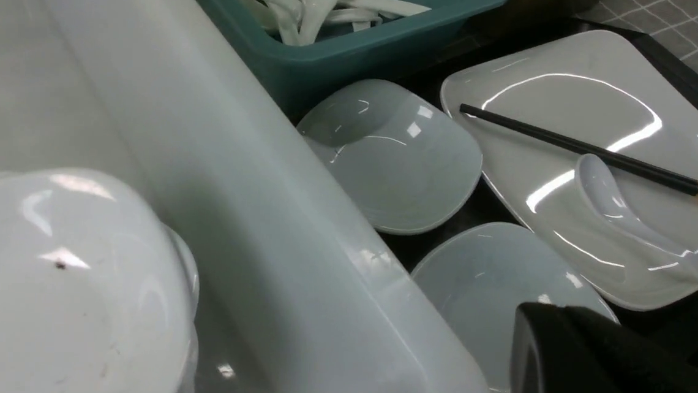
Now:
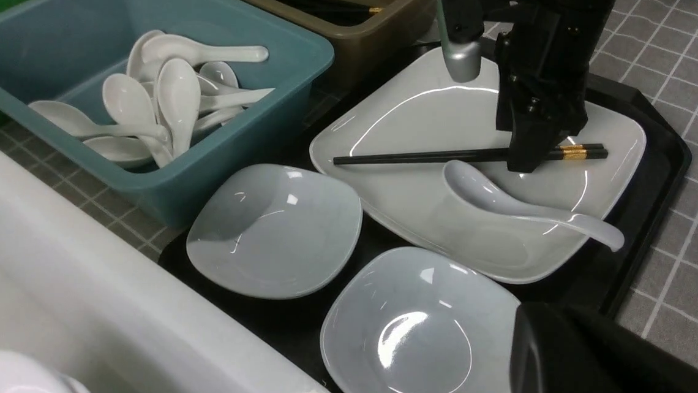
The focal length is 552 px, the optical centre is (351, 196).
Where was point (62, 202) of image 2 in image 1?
[222, 39]
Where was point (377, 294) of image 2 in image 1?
[471, 261]
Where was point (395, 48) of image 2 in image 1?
[555, 14]
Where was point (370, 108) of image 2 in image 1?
[511, 66]
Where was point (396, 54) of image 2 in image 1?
[552, 20]
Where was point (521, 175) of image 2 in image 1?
[646, 194]
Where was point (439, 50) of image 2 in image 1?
[600, 34]
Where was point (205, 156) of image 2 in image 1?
[350, 50]
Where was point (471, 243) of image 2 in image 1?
[579, 246]
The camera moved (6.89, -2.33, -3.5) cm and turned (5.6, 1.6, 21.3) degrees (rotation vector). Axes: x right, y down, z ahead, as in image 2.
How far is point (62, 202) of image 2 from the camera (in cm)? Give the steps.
Match in image 1: (222, 39)
Lens distortion: small
With the camera's turn undone = (222, 39) rotated by (-5.6, -1.6, -21.3) degrees = (170, 153)
Parallax in x = 170 - 62 = 108 px
Pixels from centre = 170 - 351 = -181 px
Depth = (focal length × move right - pixels from centre × move ahead) / parallax = (552 × 6.89 - (-181) × (-3.5)) / 108 = (3803.28 - 633.5) / 108 = 3169.78 / 108 = 29.3 cm
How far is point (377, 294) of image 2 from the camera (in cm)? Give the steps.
Match in image 1: (471, 261)
Lens distortion: small
With the camera's turn undone = (471, 261) rotated by (-5.6, -1.6, -21.3) degrees = (482, 269)
Parallax in x = 482 - 377 = 105 px
Pixels from centre = 482 - 351 = 131 px
Depth = (focal length × move right - pixels from centre × move ahead) / parallax = (552 × 6.89 - 131 × (-3.5)) / 105 = (3803.28 - (-458.5)) / 105 = 4261.78 / 105 = 40.6 cm
